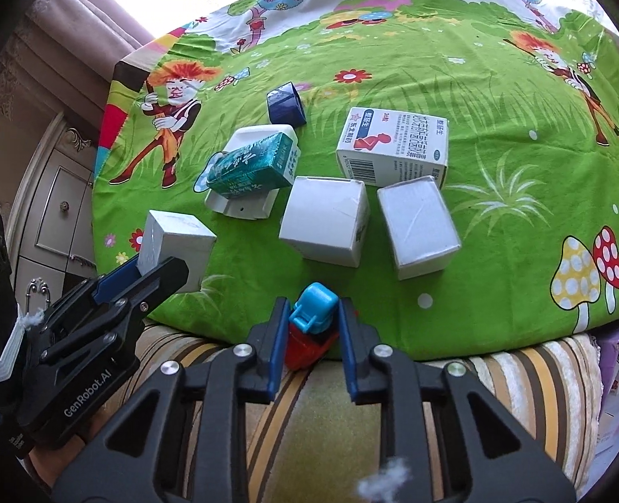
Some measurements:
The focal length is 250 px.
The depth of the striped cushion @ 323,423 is 0.103 metres.
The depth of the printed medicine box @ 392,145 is 0.128 metres.
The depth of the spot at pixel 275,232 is 0.182 metres.
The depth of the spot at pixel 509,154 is 0.136 metres.
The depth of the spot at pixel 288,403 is 0.117 metres.
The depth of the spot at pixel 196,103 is 0.294 metres.
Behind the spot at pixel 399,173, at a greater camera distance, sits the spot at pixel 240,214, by 0.054 metres.
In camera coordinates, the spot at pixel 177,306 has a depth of 0.198 metres.
